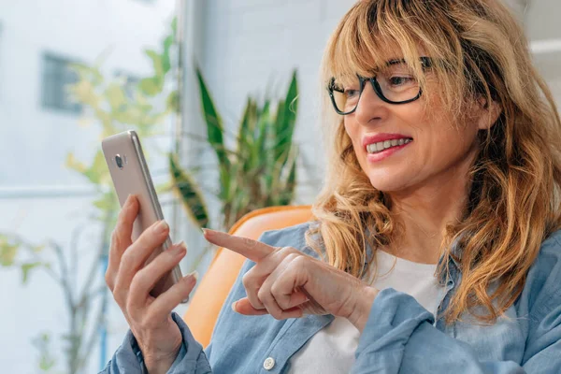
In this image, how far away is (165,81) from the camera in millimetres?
3047

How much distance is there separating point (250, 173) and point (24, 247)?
0.92 meters

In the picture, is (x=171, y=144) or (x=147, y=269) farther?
(x=171, y=144)

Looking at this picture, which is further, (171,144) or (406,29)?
(171,144)

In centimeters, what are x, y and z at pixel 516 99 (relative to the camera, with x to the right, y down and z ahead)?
(49, -18, 126)

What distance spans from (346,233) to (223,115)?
181cm

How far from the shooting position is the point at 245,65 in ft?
9.64

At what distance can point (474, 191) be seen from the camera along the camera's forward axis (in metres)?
1.34

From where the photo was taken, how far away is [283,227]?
149 cm

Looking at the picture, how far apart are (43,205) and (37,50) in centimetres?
61

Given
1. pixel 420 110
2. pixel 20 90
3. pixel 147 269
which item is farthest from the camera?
pixel 20 90

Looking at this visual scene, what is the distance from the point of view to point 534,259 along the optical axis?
1149 mm

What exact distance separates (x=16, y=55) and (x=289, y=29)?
1.18 meters

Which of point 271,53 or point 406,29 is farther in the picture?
point 271,53

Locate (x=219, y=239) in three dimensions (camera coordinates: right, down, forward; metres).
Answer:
(-0.09, 0.08, 0.87)

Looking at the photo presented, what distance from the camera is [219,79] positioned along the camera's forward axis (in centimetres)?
302

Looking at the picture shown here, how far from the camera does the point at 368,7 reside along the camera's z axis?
1276mm

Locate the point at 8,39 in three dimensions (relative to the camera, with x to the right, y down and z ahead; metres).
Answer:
(-0.97, -0.53, 2.18)

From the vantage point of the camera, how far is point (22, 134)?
7.53ft

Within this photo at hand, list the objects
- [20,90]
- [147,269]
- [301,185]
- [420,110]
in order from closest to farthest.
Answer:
[147,269] → [420,110] → [20,90] → [301,185]

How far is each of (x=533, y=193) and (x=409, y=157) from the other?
0.27 meters

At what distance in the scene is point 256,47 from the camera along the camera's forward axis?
9.52 feet

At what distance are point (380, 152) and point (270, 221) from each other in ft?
1.31
